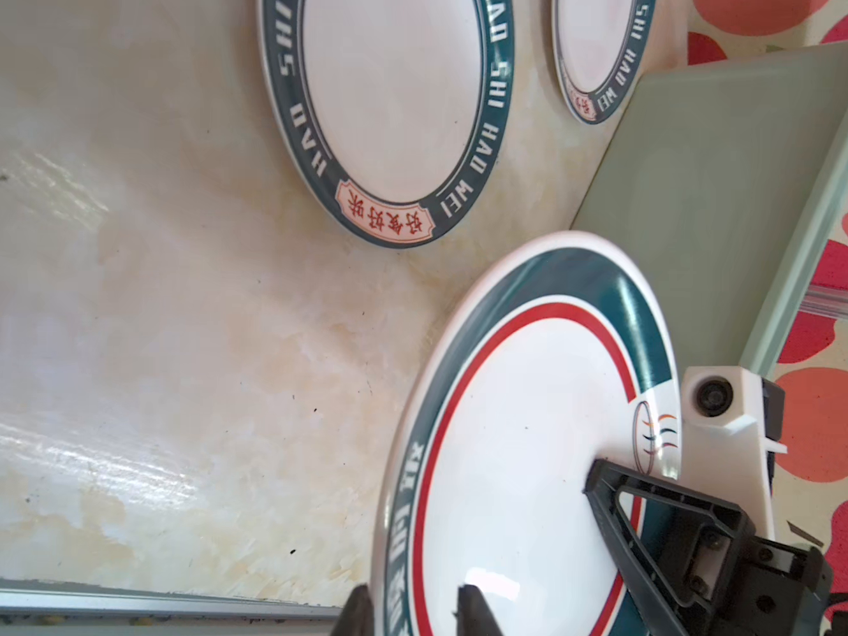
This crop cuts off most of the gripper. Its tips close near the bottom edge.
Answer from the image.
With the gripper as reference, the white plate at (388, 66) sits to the left.
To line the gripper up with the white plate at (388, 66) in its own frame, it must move 11.7 centimeters up.
